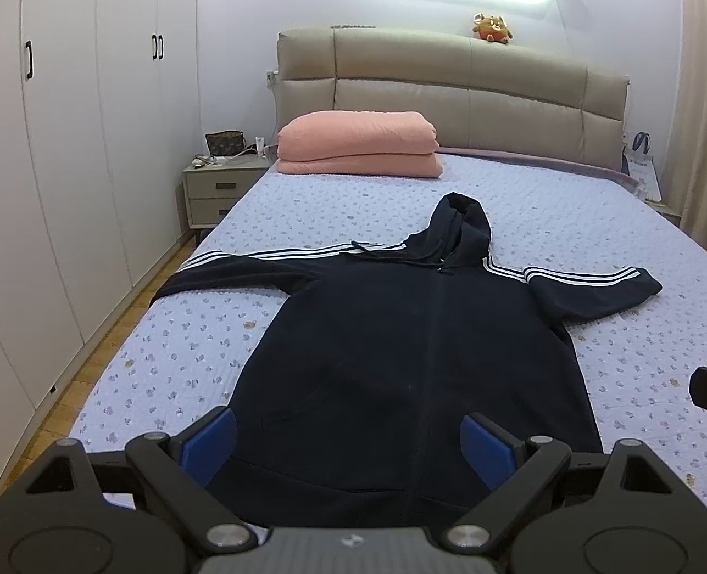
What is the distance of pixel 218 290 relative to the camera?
0.74m

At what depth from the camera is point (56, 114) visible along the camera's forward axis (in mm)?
992

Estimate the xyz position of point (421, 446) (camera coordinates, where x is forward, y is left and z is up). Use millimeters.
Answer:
(434, -77, -179)

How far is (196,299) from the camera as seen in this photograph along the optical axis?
0.71 m

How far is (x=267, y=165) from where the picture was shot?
1.93 m

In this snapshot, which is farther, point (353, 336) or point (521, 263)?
point (521, 263)

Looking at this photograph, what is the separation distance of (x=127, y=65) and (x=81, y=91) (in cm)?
32.5

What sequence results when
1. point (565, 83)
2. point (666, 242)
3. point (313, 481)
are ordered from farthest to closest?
point (565, 83) → point (666, 242) → point (313, 481)

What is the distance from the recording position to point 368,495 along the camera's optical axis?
38.5 centimetres

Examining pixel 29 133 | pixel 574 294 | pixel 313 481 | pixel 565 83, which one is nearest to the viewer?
pixel 313 481

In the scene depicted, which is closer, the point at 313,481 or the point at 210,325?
the point at 313,481

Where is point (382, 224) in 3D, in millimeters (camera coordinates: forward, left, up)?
(1049, -75, 162)

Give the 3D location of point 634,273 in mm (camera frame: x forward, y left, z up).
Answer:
(835, -685, 47)

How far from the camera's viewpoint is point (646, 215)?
1.39m

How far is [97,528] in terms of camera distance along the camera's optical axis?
5.2cm

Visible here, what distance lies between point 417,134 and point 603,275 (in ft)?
2.83

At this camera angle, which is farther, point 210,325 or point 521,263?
point 521,263

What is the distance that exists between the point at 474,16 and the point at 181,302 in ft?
6.86

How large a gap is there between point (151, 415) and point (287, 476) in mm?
204

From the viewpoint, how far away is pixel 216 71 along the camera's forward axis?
6.595 feet

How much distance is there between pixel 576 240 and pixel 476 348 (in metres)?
0.69

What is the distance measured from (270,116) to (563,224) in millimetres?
1665

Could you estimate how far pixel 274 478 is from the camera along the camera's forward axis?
1.315 ft
